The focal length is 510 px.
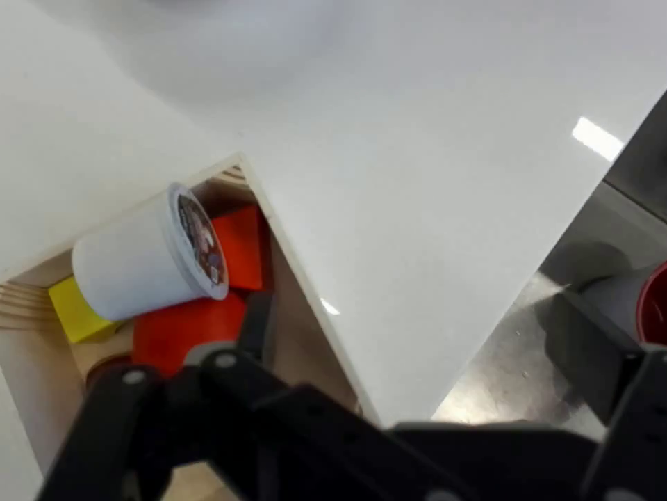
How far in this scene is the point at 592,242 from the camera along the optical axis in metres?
0.438

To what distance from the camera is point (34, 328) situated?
233 mm

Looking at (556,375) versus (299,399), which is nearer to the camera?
(299,399)

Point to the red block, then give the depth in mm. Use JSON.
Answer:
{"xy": [241, 243], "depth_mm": 228}

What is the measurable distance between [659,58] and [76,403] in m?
0.353

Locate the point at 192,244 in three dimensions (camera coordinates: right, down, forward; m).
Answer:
(-0.053, -0.002, 0.189)

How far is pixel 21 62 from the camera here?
28.9 centimetres

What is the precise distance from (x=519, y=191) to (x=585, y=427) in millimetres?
249

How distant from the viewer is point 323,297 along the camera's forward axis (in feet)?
0.879

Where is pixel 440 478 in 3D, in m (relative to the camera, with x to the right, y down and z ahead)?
(0.015, 0.032, 0.073)

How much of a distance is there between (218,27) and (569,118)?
7.99 inches

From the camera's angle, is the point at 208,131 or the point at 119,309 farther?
the point at 208,131

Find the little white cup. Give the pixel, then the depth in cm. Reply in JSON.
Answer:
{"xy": [141, 258], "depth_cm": 18.6}

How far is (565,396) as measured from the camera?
424 mm

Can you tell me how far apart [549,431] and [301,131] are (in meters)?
0.219

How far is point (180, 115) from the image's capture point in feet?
0.931

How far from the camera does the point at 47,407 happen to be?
0.216 metres

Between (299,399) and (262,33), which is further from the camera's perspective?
(262,33)

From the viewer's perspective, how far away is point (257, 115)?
284mm
